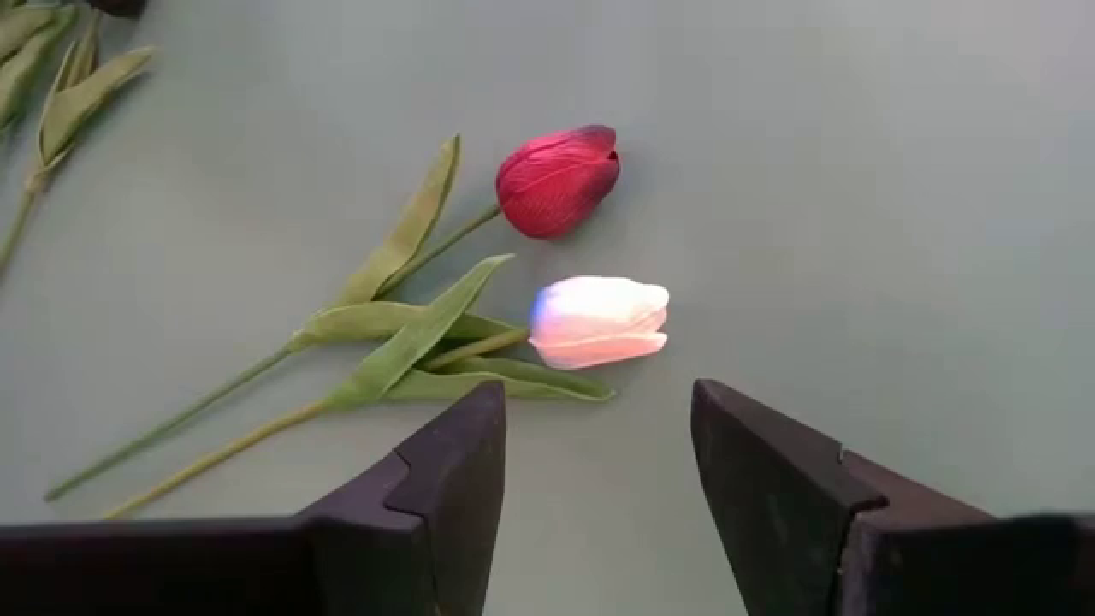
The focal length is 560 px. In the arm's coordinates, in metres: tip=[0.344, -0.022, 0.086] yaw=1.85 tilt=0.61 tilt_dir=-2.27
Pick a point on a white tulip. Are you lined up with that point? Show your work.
White tulip: pixel (597, 322)
Spot straight below the gripper: (683, 393)
Error right in the image ≈ -0.023 m
Error up in the image ≈ 0.022 m
Image right, in the arm's axes = (cos(yaw), sin(yaw)) = (cos(1.85), sin(1.85)) = (-0.276, 0.961)
Image up, in the arm's axes = (-sin(yaw), cos(yaw)) = (-0.961, -0.276)
Move = error right × image right + error up × image up = -0.023 × (-0.276, 0.961) + 0.022 × (-0.961, -0.276) = (-0.015, -0.028) m
New position = tip + move = (0.344, -0.022) + (-0.015, -0.028) = (0.329, -0.050) m
Length of the move = √((-0.015)² + (-0.028)²) = 0.032 m
Lined up (within 0.02 m)? 0.032 ≥ 0.02, so no
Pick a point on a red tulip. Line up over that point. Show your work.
Red tulip: pixel (560, 180)
Spot straight below the gripper: (683, 393)
Error right in the image ≈ -0.036 m
Error up in the image ≈ 0.072 m
Image right, in the arm's axes = (cos(yaw), sin(yaw)) = (cos(1.85), sin(1.85)) = (-0.276, 0.961)
Image up, in the arm's axes = (-sin(yaw), cos(yaw)) = (-0.961, -0.276)
Move = error right × image right + error up × image up = -0.036 × (-0.276, 0.961) + 0.072 × (-0.961, -0.276) = (-0.059, -0.054) m
New position = tip + move = (0.344, -0.022) + (-0.059, -0.054) = (0.285, -0.076) m
Length of the move = √((-0.059)² + (-0.054)²) = 0.080 m
Lined up to begin with (within 0.02 m)? 0.080 ≥ 0.02, so no
